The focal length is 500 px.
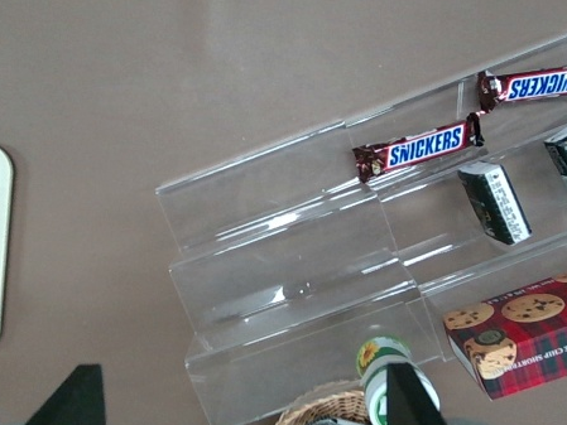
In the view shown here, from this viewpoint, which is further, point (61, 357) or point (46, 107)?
point (61, 357)

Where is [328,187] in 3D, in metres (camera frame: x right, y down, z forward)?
(0.051, -0.029, 0.569)

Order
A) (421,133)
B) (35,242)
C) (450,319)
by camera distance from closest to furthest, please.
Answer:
(450,319) → (421,133) → (35,242)

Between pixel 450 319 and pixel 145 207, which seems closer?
pixel 450 319

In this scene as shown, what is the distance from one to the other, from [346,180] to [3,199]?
39.2 centimetres

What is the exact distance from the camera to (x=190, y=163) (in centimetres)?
56.8

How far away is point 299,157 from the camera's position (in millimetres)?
564

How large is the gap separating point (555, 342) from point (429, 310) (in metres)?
0.114

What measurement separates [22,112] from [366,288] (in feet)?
1.392

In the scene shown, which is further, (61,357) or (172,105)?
(61,357)

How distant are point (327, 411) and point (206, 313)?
7.01 inches

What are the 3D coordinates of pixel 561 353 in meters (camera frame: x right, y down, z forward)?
(0.206, 0.105, 0.379)

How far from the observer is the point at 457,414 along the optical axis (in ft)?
2.067

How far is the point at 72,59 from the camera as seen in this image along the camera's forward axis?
1.811 ft

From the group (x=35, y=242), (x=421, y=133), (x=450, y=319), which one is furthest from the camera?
(x=35, y=242)

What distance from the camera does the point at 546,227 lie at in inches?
22.32

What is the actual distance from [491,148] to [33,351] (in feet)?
1.900

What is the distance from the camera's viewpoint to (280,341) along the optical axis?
0.499m

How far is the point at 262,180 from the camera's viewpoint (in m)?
0.569

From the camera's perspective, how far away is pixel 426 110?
55.7 cm

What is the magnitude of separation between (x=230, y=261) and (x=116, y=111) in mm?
212

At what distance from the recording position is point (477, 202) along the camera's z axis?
50.2 cm

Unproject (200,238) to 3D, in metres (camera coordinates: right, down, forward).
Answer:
(-0.096, 0.030, 0.580)
